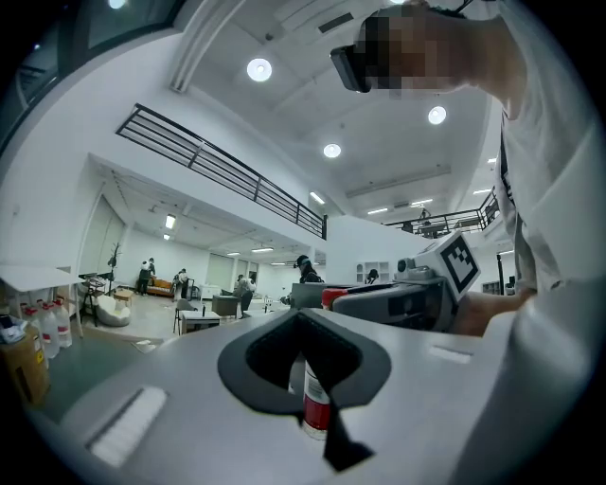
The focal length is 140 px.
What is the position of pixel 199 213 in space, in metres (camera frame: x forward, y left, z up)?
(2.991, 2.361, 0.601)

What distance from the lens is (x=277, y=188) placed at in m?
3.956

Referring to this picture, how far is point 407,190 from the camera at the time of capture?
579.5 centimetres

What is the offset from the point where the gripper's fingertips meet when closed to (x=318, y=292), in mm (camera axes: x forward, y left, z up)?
(326, -56, -117)

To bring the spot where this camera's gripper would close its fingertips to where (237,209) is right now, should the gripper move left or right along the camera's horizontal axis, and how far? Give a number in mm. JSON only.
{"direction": "left", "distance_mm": 1228}

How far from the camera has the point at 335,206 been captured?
713.6cm

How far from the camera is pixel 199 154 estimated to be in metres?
2.269

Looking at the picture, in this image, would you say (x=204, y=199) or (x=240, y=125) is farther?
(x=240, y=125)

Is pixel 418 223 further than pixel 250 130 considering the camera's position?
Yes

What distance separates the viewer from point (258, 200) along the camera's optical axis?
3.449 metres

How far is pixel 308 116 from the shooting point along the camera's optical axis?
3.639 metres

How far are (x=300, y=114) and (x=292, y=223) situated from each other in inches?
135.79

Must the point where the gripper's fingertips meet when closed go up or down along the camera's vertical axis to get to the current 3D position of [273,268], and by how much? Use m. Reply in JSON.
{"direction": "down", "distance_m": 1.571}

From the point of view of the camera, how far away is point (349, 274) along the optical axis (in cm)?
437.7

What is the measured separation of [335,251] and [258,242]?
2680 millimetres

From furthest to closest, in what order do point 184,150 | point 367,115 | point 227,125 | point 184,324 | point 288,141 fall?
1. point 288,141
2. point 367,115
3. point 227,125
4. point 184,150
5. point 184,324

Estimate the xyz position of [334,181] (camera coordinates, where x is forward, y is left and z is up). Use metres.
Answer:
(6.326, -1.705, 2.697)

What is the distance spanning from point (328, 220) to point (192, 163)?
478.2 centimetres

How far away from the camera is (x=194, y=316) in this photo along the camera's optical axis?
73.49 inches

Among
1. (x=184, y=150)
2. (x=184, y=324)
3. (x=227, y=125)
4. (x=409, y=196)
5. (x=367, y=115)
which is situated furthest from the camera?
(x=409, y=196)

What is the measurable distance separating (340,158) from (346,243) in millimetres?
3333

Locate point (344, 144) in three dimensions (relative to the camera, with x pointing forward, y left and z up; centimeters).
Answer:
(446.0, -164.7, 339.4)

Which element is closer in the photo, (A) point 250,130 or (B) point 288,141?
(A) point 250,130

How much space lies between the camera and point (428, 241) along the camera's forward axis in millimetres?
3284

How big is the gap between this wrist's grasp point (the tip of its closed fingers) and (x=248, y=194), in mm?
3491

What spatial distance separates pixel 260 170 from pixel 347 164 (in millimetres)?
3624

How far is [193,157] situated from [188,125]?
0.878 metres
